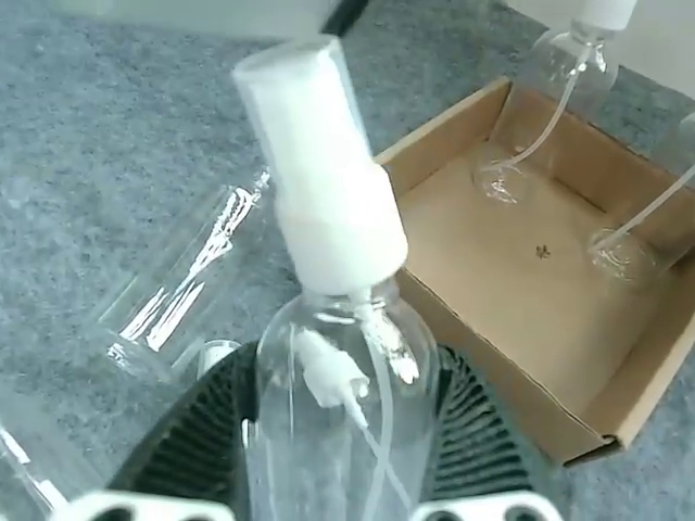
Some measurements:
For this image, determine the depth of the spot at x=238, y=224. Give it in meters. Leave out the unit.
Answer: 0.252
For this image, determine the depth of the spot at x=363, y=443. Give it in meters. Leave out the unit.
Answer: 0.114
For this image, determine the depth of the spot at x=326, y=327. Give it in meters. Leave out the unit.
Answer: 0.108
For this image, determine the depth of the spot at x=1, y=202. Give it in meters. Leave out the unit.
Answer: 0.240
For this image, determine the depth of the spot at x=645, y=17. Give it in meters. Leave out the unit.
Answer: 0.366
